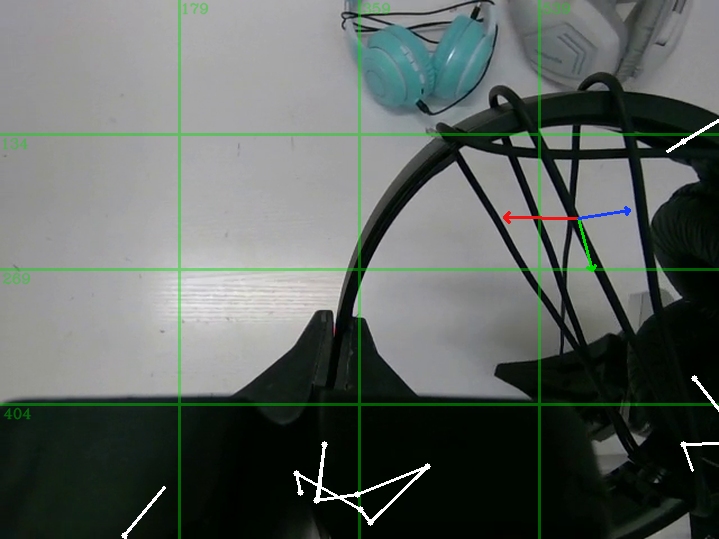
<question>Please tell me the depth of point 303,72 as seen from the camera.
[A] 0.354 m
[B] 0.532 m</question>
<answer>[B] 0.532 m</answer>
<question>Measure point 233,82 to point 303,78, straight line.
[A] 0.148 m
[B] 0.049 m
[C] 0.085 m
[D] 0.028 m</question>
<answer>[C] 0.085 m</answer>
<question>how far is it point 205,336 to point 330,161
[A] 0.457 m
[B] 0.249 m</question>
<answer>[B] 0.249 m</answer>
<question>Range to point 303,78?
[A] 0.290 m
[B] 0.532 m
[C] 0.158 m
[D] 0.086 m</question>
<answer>[B] 0.532 m</answer>
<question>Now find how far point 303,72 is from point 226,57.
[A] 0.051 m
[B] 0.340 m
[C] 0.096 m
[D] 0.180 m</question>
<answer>[C] 0.096 m</answer>
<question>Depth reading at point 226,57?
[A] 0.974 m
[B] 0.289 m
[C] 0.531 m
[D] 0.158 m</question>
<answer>[C] 0.531 m</answer>
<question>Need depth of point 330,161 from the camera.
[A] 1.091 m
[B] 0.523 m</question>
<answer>[B] 0.523 m</answer>
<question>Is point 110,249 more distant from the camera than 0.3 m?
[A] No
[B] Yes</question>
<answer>[B] Yes</answer>
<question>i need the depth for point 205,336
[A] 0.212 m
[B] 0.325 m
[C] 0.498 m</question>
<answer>[C] 0.498 m</answer>
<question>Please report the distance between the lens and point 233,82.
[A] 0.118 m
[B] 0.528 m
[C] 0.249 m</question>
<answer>[B] 0.528 m</answer>
